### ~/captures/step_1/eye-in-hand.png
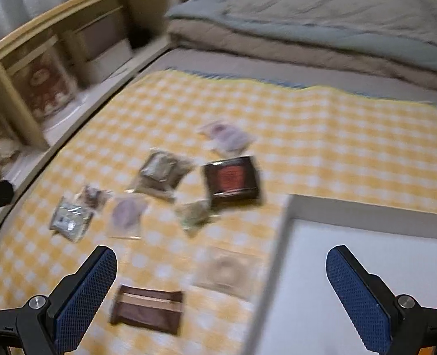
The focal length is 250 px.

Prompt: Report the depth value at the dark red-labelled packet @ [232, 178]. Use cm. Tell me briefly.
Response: Looks like 35.6 centimeters.

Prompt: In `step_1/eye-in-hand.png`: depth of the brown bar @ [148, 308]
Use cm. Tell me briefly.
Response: The camera is 26.1 centimeters from the brown bar @ [148, 308].

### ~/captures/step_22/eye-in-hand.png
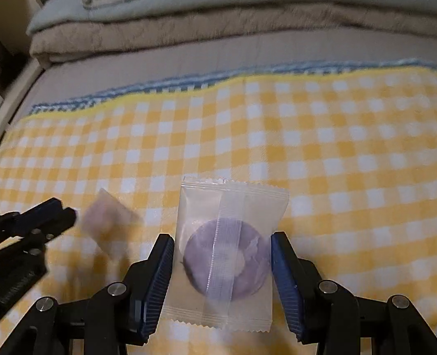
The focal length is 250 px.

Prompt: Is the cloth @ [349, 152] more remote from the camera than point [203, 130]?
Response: No

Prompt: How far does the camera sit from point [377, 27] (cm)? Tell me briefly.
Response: I'd estimate 35.7 centimeters.

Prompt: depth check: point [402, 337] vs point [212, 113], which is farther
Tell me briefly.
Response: Point [212, 113] is further.

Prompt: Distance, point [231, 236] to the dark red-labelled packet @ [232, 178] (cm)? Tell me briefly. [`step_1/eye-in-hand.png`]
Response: About 8.3 centimeters apart.

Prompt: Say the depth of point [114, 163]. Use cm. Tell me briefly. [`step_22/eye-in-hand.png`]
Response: Around 29.4 centimeters.

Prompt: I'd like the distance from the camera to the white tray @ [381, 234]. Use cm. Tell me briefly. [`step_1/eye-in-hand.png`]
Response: Maybe 27.2 centimeters.

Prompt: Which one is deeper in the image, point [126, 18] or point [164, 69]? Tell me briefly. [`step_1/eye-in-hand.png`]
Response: Point [126, 18].

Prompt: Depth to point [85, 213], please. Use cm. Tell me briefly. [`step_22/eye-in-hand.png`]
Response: Roughly 26.3 centimeters.

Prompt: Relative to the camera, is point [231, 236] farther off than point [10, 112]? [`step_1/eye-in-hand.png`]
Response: No

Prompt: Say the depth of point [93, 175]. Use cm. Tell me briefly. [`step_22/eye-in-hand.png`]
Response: 29.0 centimeters from the camera.

